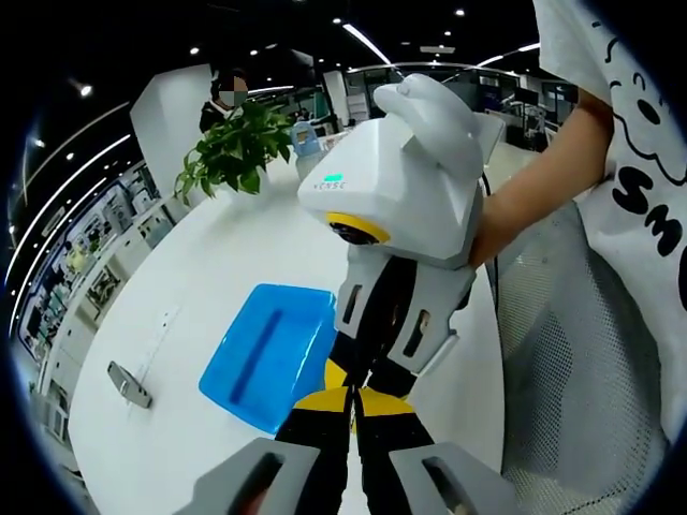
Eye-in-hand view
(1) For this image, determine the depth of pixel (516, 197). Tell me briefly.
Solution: Relative to the camera, pixel (516, 197) sits at a depth of 11.9 cm.
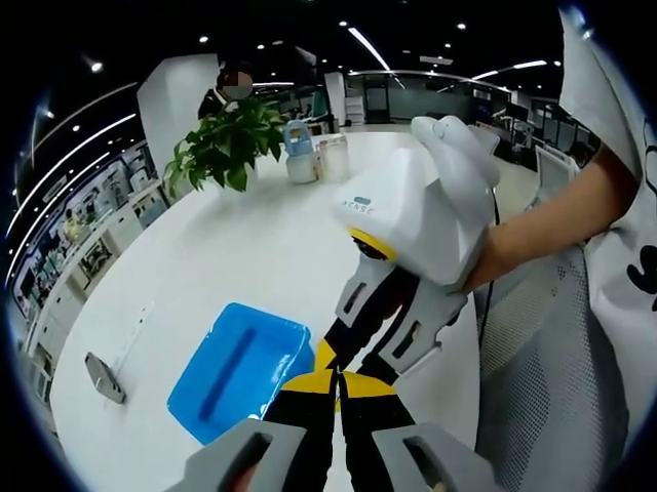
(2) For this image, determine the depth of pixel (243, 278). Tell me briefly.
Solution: Relative to the camera, pixel (243, 278) sits at a depth of 36.2 cm.
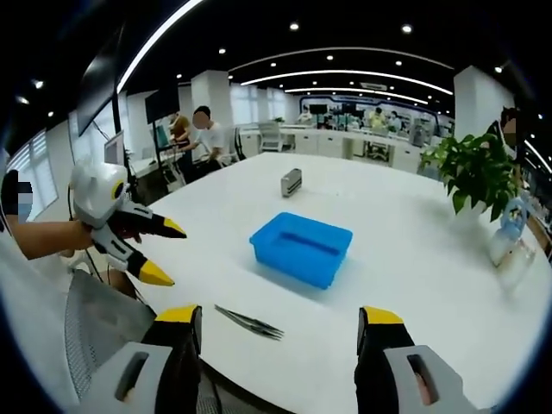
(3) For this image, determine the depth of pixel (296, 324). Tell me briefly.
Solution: Relative to the camera, pixel (296, 324) sits at a depth of 24.0 cm.
